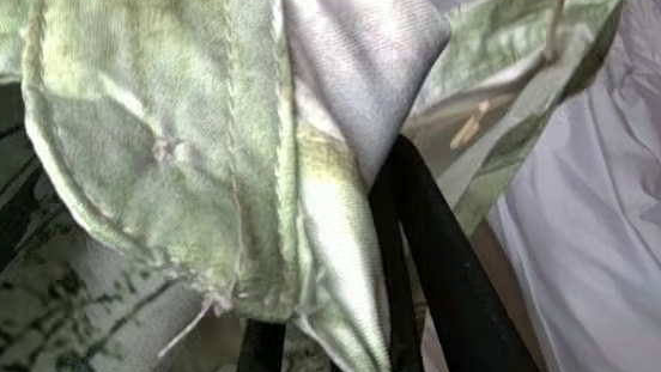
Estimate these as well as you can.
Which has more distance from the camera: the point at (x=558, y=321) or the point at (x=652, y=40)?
the point at (x=652, y=40)

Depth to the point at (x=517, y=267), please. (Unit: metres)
approximately 1.45 meters

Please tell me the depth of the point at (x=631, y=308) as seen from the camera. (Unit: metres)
approximately 1.29 meters

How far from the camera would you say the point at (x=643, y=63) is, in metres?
approximately 1.67 meters

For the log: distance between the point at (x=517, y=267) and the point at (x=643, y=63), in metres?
approximately 0.56 meters

